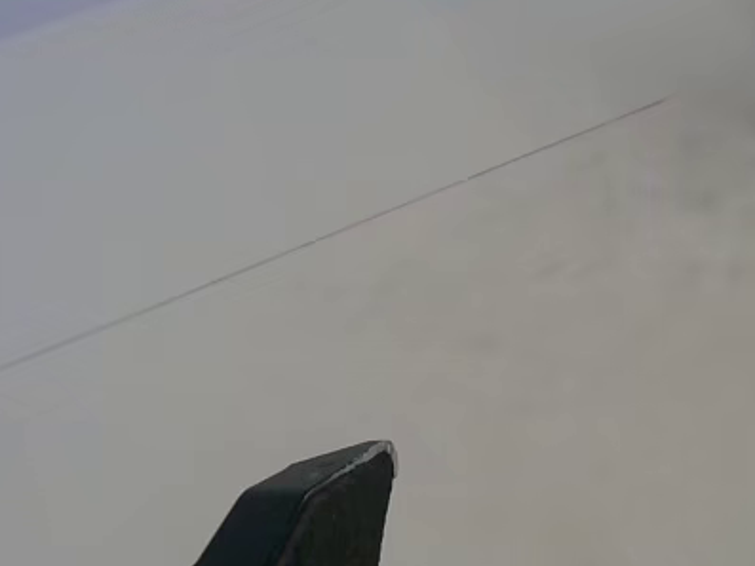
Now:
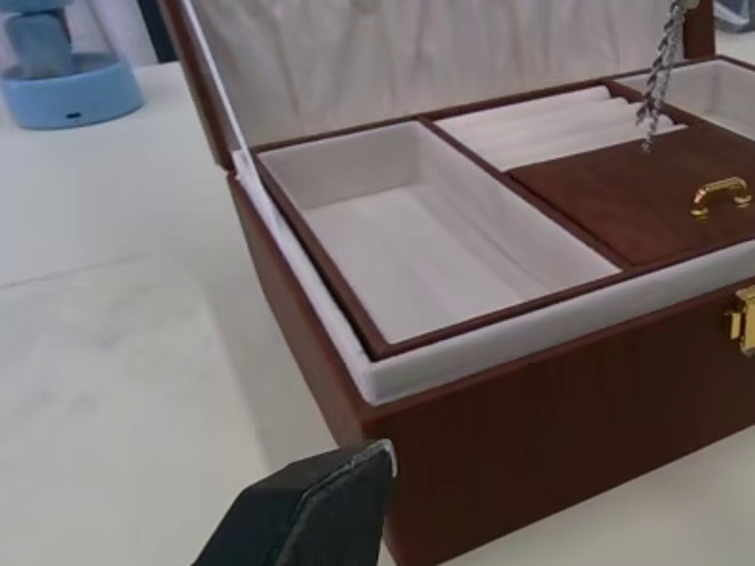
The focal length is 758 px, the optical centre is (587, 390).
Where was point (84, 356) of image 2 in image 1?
[698, 224]
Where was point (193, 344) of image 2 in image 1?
out of view
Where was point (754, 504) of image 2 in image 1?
out of view
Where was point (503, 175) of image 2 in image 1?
out of view
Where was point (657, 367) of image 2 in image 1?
out of view
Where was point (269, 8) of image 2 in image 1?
out of view
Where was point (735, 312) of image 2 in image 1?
out of view
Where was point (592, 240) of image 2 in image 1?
out of view
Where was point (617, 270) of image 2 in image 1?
out of view
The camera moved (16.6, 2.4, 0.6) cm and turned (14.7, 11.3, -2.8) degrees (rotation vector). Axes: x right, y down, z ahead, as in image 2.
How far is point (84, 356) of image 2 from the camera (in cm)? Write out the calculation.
In image 1: (698, 224)
Lens distortion: small
Without the rotation = (698, 224) rotated by (-14.7, -11.3, 2.8) degrees = (549, 424)
Parallax in x = 549 - 84 = 465 px
Pixels from centre = 549 - 587 = -38 px
Depth = (focal length × move right - pixels from centre × move ahead) / parallax = (758 × 16.6 - (-38) × 0.6) / 465 = (12582.8 - (-22.8)) / 465 = 12605.6 / 465 = 27.1 cm
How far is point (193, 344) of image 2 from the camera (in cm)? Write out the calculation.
In image 1: out of view, so can't triangulate
Depth by eye ≈ 27.1 cm
